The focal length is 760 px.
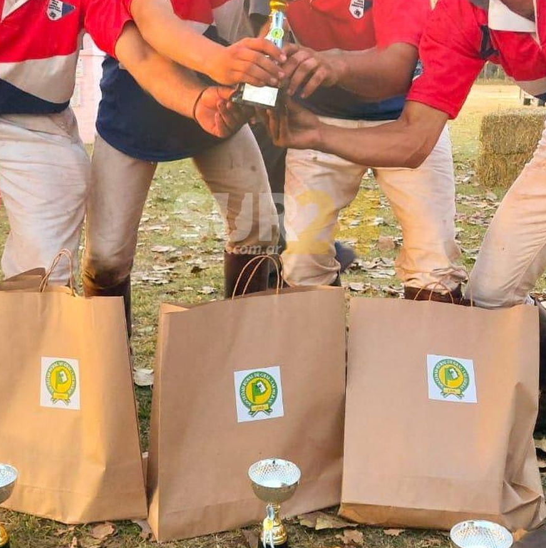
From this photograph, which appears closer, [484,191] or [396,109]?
[396,109]

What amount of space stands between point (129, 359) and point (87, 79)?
3.68 meters

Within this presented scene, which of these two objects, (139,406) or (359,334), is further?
(139,406)

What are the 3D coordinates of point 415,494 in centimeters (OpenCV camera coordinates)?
(45, 69, 244)

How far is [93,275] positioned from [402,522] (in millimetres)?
1620

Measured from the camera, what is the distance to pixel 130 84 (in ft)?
10.1

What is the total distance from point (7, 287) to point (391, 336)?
1319mm

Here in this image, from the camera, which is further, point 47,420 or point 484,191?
point 484,191

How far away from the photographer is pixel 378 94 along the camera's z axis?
2.97 m

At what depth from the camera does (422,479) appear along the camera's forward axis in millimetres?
2434

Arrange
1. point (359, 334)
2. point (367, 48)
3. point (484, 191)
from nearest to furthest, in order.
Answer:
1. point (359, 334)
2. point (367, 48)
3. point (484, 191)

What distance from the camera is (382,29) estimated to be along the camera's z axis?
2915mm

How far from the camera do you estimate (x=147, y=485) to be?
2.59 m

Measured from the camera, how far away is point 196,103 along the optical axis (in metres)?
2.65

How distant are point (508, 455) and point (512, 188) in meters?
1.01

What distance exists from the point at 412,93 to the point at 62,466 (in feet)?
5.87

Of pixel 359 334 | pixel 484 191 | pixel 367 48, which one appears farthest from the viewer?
pixel 484 191

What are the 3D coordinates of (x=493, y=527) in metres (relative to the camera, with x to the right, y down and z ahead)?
(0.58, 0.66, 2.06)

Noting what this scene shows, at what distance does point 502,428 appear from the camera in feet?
7.95

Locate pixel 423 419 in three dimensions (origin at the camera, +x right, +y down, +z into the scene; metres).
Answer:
(0.48, 0.46, 2.45)

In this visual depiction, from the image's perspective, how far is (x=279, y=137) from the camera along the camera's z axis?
9.24 feet

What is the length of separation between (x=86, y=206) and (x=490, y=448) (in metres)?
1.85

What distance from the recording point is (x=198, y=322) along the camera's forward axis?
232cm
